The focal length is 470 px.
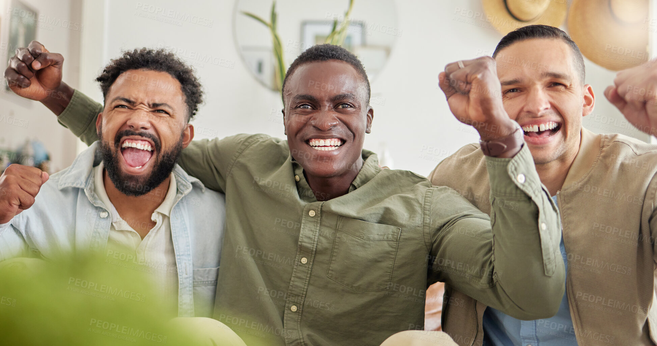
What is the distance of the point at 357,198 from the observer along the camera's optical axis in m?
1.27

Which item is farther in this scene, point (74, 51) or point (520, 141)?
point (74, 51)

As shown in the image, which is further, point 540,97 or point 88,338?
point 540,97

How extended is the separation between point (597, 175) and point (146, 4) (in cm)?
278

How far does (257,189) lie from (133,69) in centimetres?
52

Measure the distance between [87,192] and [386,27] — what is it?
7.07 feet

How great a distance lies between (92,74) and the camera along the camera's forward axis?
2910mm

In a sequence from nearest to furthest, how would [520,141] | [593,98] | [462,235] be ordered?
[520,141] → [462,235] → [593,98]

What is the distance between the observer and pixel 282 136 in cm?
319

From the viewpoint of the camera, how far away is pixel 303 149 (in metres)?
1.28

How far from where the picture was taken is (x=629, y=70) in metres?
0.90

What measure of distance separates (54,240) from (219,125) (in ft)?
6.16

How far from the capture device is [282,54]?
9.34 ft

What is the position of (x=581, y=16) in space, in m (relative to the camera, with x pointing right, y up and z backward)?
(1.51, 0.93, -2.78)

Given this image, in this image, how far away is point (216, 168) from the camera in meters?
1.45

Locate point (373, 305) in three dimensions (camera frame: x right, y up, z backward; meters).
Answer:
(0.11, -0.34, -1.18)

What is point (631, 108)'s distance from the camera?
965 millimetres

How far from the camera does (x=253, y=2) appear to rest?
115 inches

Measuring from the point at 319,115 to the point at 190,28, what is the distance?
6.72 feet

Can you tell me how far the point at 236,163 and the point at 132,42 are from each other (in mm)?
2019

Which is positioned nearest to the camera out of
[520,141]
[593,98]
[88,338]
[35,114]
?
[88,338]

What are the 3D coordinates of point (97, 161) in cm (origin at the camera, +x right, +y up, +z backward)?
(-71, 4, -143)
